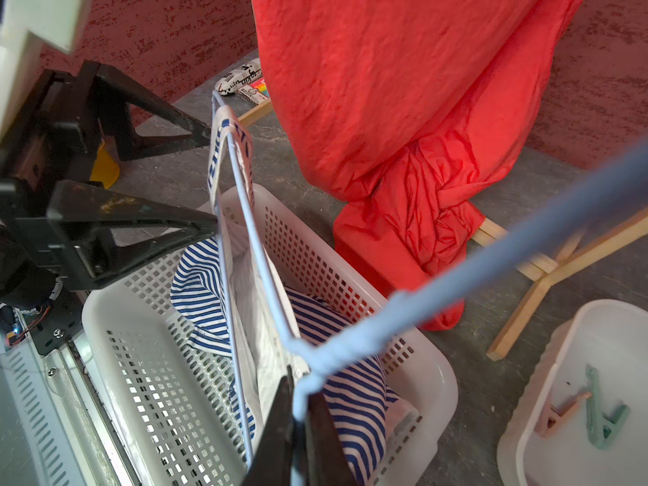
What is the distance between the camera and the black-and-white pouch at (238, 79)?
25.2 in, roughly.
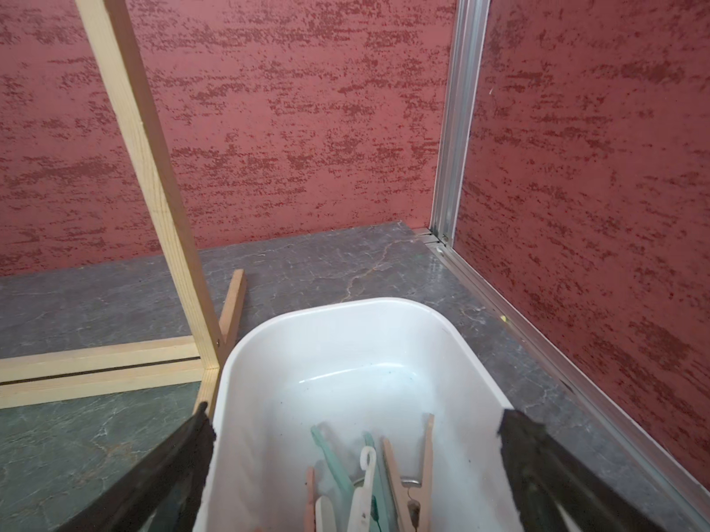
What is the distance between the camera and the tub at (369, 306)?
9.9 in, roughly.
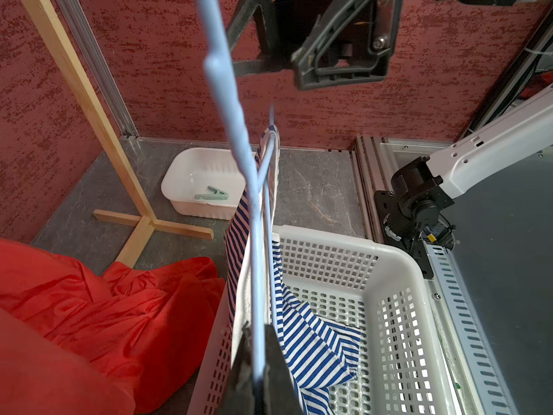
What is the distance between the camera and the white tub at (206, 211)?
19.2 in, roughly.
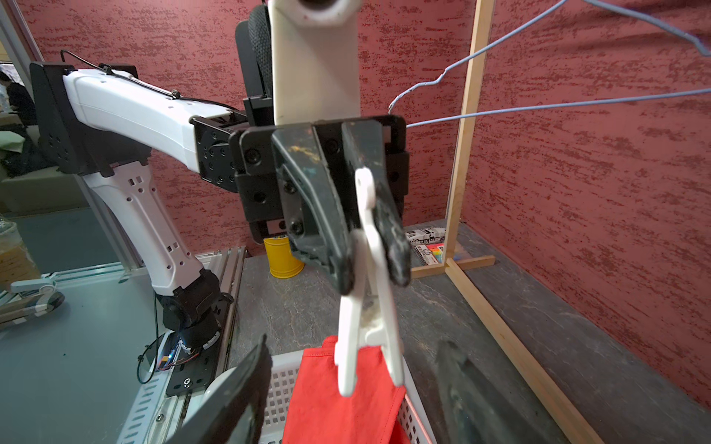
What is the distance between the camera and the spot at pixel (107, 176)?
12.7 in, roughly.
